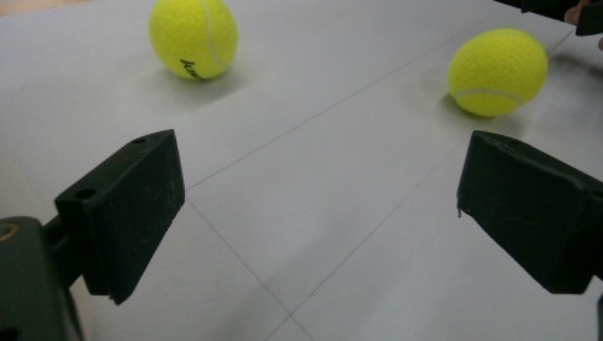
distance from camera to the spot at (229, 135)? 21.2 centimetres
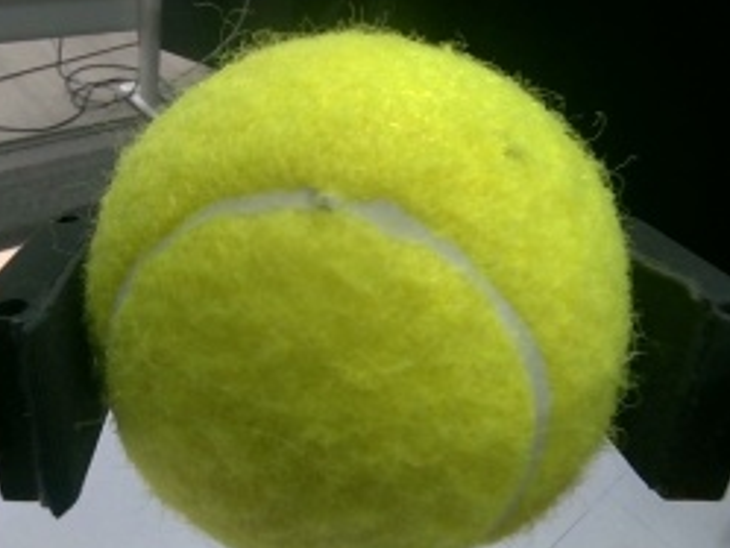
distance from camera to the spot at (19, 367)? 7.1 centimetres
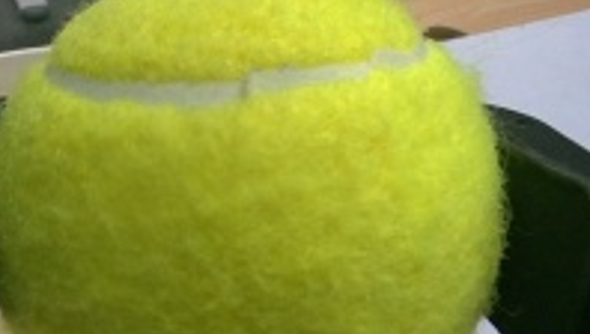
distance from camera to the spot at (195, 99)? 6.8 centimetres
